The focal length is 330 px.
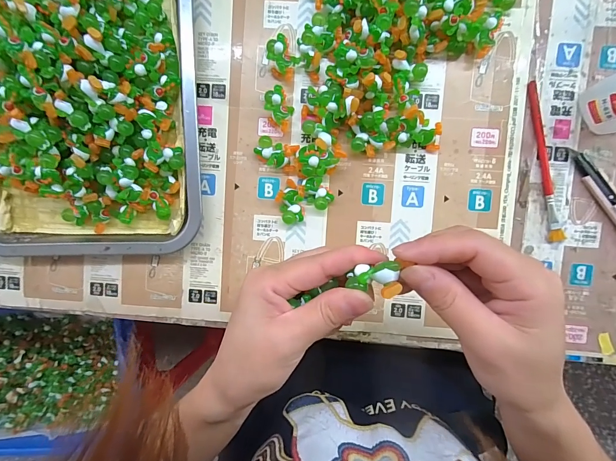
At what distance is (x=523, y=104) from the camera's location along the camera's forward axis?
11.37 inches

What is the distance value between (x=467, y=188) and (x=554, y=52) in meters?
0.136

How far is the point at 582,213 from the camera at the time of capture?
297 mm

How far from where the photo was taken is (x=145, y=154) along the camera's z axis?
0.277m

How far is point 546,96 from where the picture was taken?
0.950ft

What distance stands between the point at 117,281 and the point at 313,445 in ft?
0.764

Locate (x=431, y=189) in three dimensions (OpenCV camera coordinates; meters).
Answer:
(0.112, -0.037, 0.299)

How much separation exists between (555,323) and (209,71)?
0.312 meters

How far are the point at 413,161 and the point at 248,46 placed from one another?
18.1 centimetres

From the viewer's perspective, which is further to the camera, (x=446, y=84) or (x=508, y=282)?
(x=446, y=84)

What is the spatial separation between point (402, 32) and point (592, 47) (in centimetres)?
16.8

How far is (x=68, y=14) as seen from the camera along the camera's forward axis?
9.63 inches

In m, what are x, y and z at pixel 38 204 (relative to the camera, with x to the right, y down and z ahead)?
(-0.254, -0.025, 0.312)

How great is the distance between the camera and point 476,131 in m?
0.294

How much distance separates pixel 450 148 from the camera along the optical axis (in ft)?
0.970

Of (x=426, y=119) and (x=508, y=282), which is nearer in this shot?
(x=508, y=282)

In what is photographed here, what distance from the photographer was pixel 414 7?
10.11 inches

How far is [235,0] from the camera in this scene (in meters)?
0.293

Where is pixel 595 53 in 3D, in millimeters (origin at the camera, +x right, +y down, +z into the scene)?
(247, -152, 284)

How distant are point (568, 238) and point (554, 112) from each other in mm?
113
